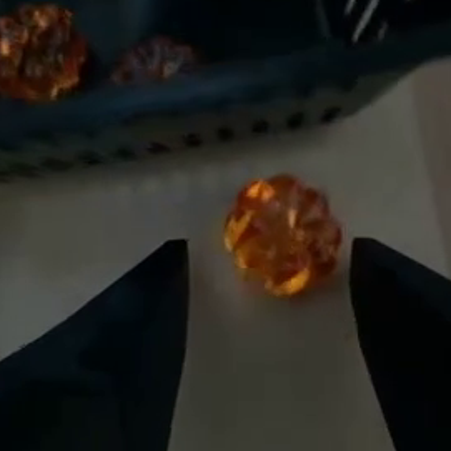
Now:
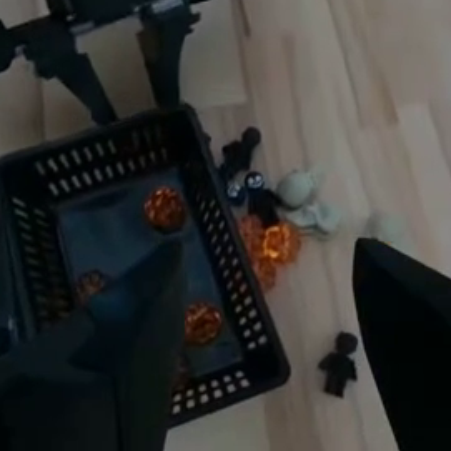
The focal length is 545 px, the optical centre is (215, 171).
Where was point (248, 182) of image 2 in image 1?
out of view
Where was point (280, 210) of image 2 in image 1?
out of view
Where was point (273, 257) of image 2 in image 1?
out of view
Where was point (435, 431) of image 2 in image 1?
on the gripper
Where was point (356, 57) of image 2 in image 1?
out of view
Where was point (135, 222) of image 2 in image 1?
out of view
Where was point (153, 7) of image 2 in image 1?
out of view
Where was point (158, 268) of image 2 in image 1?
on the gripper
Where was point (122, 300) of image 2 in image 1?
on the gripper
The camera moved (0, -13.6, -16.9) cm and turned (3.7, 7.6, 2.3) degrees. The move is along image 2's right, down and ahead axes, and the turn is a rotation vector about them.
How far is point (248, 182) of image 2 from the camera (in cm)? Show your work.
In image 1: out of view, so can't triangulate
Depth by eye ≈ 33.1 cm
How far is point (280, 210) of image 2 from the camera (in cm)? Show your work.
In image 1: out of view, so can't triangulate
Depth by eye ≈ 33.3 cm
